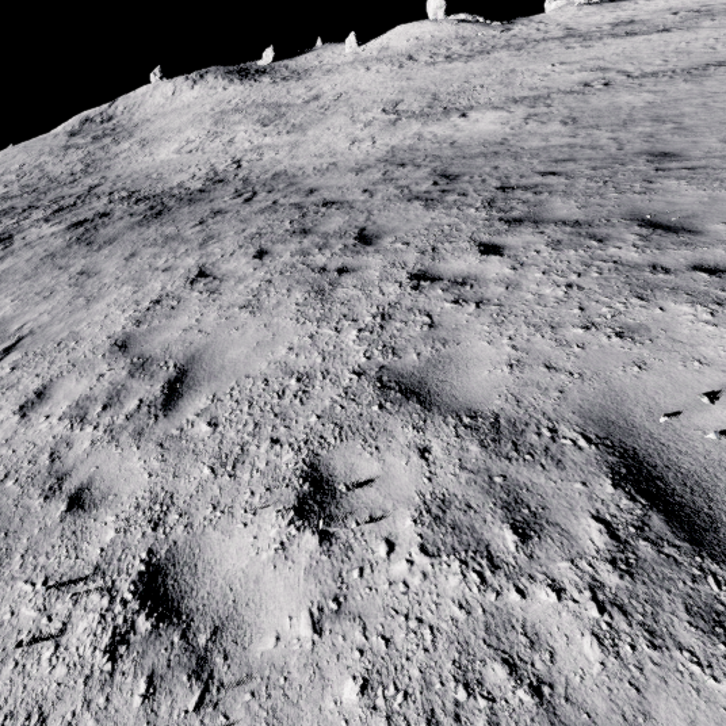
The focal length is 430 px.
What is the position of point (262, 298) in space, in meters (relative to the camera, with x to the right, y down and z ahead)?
(-1.39, -0.90, 5.90)

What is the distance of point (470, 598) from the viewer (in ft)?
7.07

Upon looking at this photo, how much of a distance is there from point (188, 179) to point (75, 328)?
17.0 metres

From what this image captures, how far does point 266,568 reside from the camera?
8.34 feet

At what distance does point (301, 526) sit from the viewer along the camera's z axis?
2716mm

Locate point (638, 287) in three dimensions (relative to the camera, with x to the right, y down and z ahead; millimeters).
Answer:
(2554, -707, 4035)

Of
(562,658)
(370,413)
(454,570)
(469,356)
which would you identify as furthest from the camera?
(469,356)

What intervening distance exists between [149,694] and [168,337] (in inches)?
163

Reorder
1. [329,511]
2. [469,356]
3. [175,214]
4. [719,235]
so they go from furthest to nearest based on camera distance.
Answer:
[175,214], [719,235], [469,356], [329,511]

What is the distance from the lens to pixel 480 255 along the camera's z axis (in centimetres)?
552

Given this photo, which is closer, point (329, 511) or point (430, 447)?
point (329, 511)

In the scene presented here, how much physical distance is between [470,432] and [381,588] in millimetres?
1180

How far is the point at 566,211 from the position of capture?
6232 millimetres

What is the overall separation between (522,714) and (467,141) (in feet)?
50.4

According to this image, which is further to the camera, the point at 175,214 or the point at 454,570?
the point at 175,214

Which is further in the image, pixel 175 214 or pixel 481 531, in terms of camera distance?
pixel 175 214

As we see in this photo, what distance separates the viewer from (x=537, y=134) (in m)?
12.5

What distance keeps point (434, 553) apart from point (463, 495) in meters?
0.40

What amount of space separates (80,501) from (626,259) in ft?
18.3

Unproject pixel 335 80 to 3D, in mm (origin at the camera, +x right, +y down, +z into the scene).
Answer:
(-2750, -28012, 41291)

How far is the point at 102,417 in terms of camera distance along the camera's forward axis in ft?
14.2

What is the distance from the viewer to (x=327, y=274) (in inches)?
243

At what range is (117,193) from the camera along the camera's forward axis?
2148 centimetres
